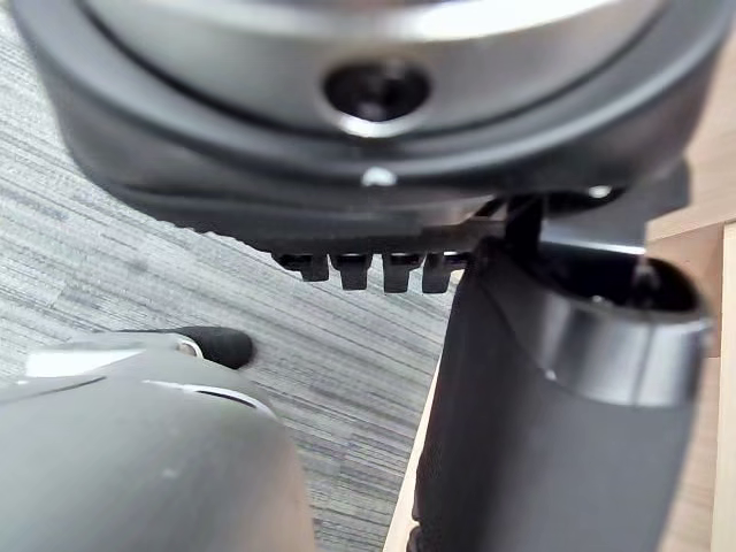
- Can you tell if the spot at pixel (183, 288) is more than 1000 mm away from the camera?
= No.
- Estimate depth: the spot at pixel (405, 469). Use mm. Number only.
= 632
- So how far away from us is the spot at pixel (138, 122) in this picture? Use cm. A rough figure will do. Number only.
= 4
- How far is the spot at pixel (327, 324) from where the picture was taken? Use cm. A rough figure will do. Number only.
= 61
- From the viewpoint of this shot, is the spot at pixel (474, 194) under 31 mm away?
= No.
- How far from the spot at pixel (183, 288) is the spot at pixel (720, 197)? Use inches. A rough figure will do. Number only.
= 26
